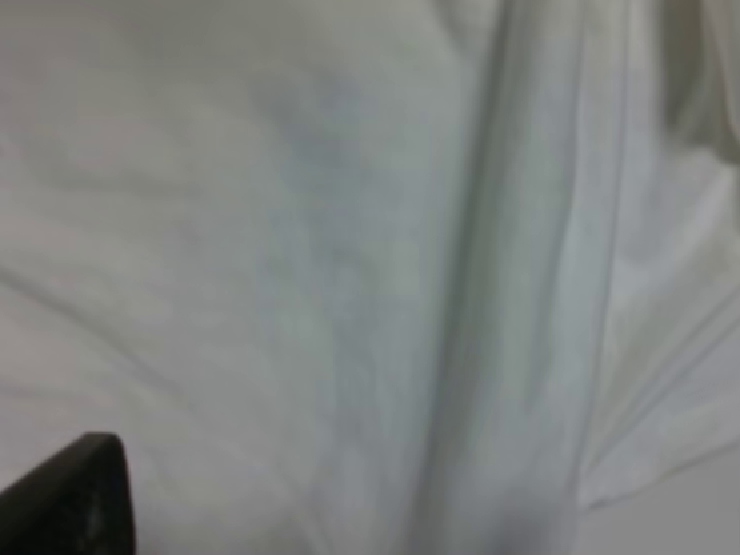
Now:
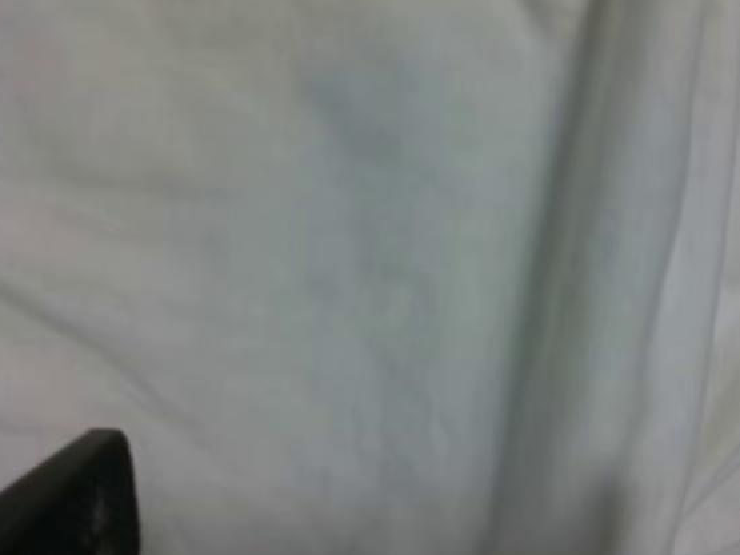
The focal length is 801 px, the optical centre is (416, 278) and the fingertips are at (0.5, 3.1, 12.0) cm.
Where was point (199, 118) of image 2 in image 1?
[177, 130]
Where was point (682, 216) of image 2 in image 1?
[577, 203]
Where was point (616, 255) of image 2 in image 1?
[521, 239]
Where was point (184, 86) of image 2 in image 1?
[164, 103]
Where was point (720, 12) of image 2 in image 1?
[604, 27]
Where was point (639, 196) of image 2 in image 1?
[539, 187]
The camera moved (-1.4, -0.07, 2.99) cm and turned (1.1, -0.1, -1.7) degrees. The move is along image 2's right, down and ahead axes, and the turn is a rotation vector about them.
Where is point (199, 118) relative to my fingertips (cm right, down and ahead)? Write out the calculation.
Match in image 1: (177, 130)
Lens distortion: small
Without the rotation = (177, 130) rotated by (-1.1, 0.1, 1.7) degrees = (184, 139)
Shift in y = 139 - 118 = 21 px
Pixels from centre = 139 - 278 = -139 px
Depth = (focal length * move down - pixels from centre * move ahead) / shift = (801 * (-0.07) - (-139) * 2.99) / 21 = (-56.07 - (-415.61)) / 21 = 359.54 / 21 = 17.1 cm
Right of the camera = (x - centre x) * depth / focal length = (199 - 416) * 17.1 / 801 = -4.6 cm
Down from the camera = (y - centre y) * depth / focal length = (118 - 278) * 17.1 / 801 = -3.4 cm
From the fingertips = (right, down, depth) - fingertips = (-4.6, -3.4, 17.1) - (0.5, 3.1, 12.0) = (-5.1, -6.5, 5.1) cm
Would closing now pinch that exact spot? no
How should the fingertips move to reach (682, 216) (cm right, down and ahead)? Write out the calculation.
Match in image 1: (577, 203)
Lens distortion: small
Without the rotation = (577, 203) rotated by (-1.1, 0.1, 1.7) degrees = (580, 223)
Shift in x = 580 - 682 = -102 px
Pixels from centre = 580 - 416 = 164 px
Depth = (focal length * move right - pixels from centre * move ahead) / shift = (801 * (-1.4) - 164 * 2.99) / (-102) = (-1121.4 - 490.36) / (-102) = -1611.76 / (-102) = 15.8 cm
Right of the camera = (x - centre x) * depth / focal length = (682 - 416) * 15.8 / 801 = 5.2 cm
Down from the camera = (y - centre y) * depth / focal length = (216 - 278) * 15.8 / 801 = -1.2 cm
From the fingertips = (right, down, depth) - fingertips = (5.2, -1.2, 15.8) - (0.5, 3.1, 12.0) = (4.7, -4.3, 3.8) cm
Would closing now pinch that exact spot? no
